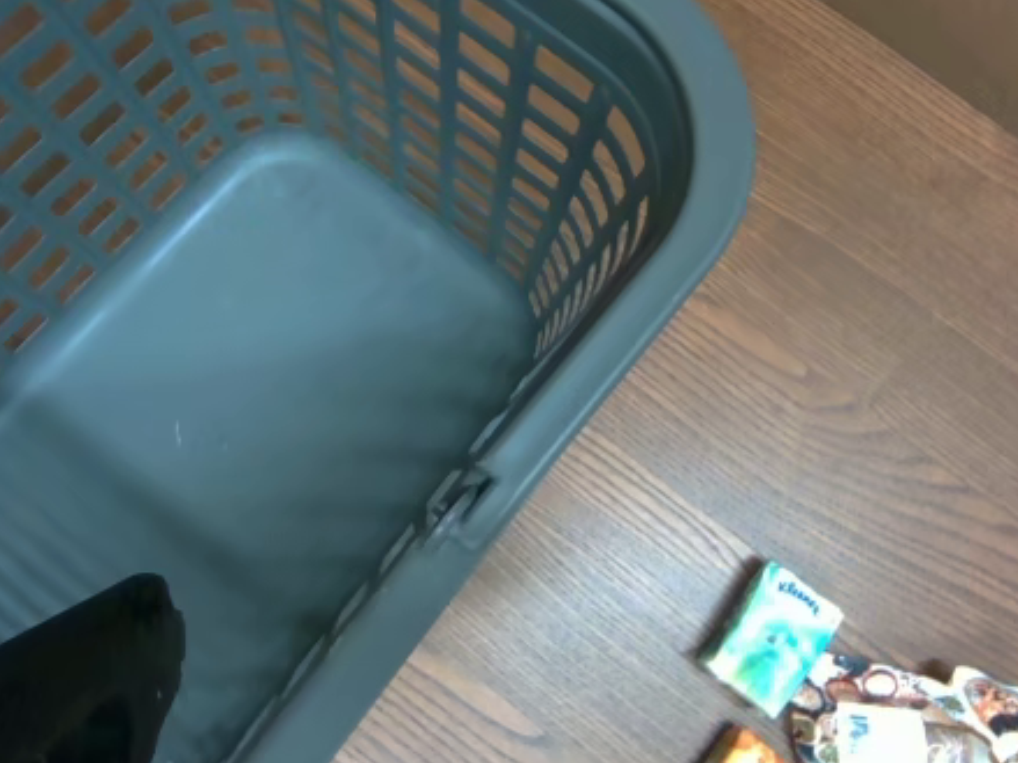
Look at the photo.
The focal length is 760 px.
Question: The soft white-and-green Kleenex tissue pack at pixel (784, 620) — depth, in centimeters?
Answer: 44.8 cm

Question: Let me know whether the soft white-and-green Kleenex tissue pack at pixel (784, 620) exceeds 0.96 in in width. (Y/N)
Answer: Y

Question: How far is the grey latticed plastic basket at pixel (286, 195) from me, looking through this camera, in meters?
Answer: 0.466 m

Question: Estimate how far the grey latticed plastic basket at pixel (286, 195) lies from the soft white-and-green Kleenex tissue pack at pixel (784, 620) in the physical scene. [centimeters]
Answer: 39.8 cm

